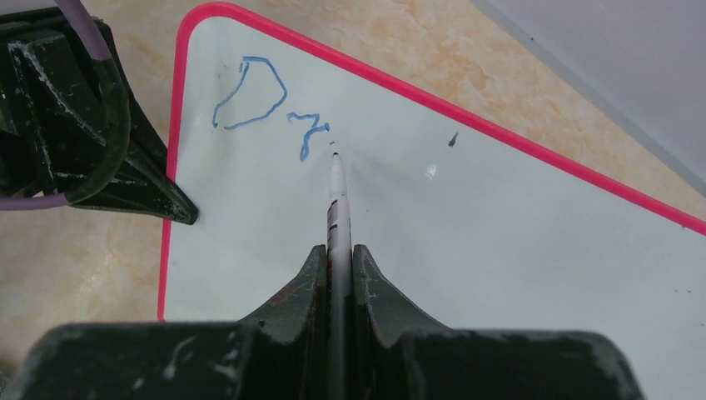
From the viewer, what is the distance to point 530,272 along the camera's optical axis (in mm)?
224

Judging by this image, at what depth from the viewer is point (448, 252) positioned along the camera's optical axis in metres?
0.224

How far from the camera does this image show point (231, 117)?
0.194 m

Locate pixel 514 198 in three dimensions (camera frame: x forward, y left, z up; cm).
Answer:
(19.7, -8.8, 0.2)

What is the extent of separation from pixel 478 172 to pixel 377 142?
0.056 metres

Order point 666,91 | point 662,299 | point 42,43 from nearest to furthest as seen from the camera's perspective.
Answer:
point 42,43 < point 662,299 < point 666,91

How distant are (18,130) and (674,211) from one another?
343mm

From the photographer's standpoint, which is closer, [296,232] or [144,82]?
[296,232]

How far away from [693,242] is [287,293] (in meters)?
0.231

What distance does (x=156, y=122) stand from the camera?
39.2 centimetres

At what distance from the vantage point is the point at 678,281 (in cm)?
21.2

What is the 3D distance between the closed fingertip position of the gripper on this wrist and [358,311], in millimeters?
69

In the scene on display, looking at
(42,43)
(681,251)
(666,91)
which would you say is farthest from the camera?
(666,91)

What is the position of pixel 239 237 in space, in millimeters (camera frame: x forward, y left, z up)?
(245, 77, -23)

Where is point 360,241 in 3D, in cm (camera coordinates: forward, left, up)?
(23.1, -0.4, -2.5)

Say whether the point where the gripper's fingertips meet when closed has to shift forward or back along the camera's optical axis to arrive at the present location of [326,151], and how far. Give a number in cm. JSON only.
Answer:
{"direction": "forward", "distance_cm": 4.9}

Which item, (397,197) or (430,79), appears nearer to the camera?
(397,197)

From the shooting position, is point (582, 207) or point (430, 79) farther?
point (430, 79)

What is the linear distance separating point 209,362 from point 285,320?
0.134ft

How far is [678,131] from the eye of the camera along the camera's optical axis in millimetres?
455

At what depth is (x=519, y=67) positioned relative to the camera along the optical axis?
46.3cm

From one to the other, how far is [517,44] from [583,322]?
37.2 cm

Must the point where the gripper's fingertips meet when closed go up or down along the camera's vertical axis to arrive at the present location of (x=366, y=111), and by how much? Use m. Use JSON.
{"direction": "up", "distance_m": 0.066}

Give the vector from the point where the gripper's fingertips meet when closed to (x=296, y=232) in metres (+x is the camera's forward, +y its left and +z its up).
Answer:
(0.086, 0.033, 0.001)

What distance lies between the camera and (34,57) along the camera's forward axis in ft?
0.544

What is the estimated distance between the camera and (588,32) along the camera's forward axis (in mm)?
431

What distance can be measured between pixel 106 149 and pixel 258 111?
72mm
